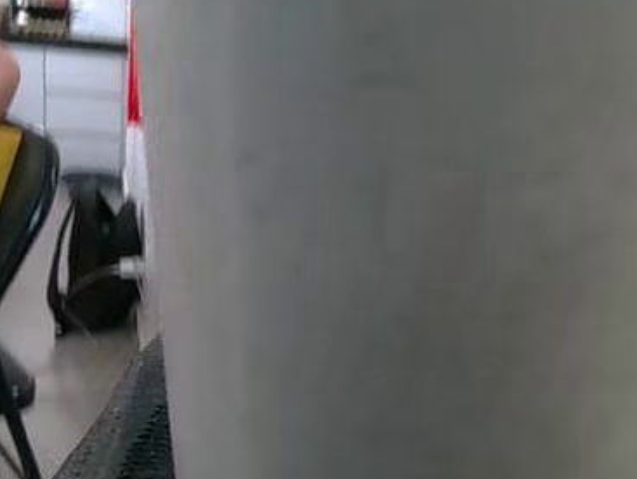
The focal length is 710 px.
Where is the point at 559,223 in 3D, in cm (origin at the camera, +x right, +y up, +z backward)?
(1.7, 0.1, -5.0)

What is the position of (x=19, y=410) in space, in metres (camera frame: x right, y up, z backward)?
(-0.438, -0.250, -1.010)

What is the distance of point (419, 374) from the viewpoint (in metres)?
0.054

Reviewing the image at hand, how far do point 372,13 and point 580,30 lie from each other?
0.014 metres

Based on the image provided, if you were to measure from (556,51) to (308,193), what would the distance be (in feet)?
0.063

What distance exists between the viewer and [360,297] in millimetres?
52

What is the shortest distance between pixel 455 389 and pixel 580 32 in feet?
0.089

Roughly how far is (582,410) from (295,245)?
2.7 centimetres

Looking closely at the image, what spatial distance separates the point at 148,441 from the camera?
68mm

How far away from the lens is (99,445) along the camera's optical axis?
0.225ft

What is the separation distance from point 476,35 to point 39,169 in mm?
1011

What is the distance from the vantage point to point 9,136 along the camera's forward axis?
1022 millimetres

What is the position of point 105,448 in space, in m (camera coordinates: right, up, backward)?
(-0.021, -0.020, -0.067)

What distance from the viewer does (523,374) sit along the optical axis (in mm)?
54

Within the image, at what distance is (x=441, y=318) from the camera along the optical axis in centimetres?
5.2

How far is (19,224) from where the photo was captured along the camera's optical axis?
0.941 metres

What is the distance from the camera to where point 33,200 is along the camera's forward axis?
0.947 m
